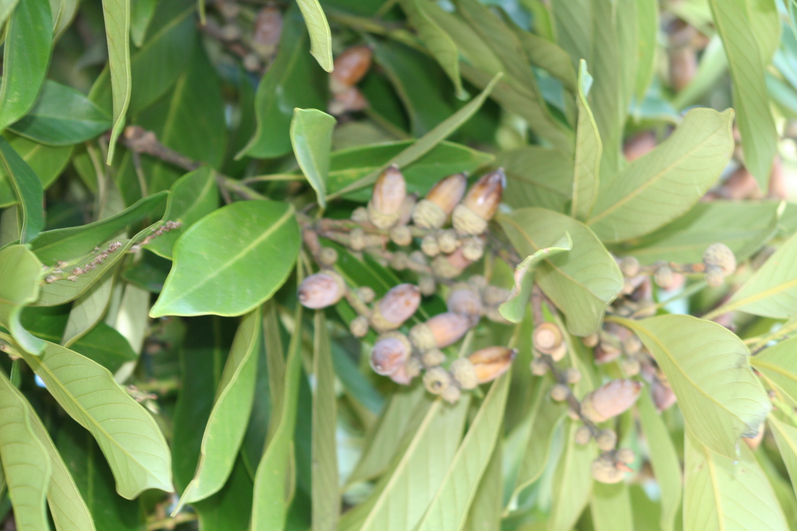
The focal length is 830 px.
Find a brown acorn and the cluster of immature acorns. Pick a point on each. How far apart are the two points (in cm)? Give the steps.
Brown acorn: pixel (611, 400), depth ≈ 28.2 cm
Cluster of immature acorns: pixel (406, 297), depth ≈ 28.8 cm
Offset in the image plane ≈ 7.8 cm
Depth offset = 28.8 - 28.2 = 0.6 cm
Distance = sqrt(offset in the image plane^2 + depth offset^2) = sqrt(7.8^2 + 0.6^2) = 7.8 cm
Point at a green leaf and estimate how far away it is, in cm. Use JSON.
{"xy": [228, 413], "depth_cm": 25.8}
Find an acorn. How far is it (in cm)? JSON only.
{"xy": [480, 204], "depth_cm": 29.1}
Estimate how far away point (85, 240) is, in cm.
25.2
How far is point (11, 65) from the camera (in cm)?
24.3
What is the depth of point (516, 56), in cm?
33.0
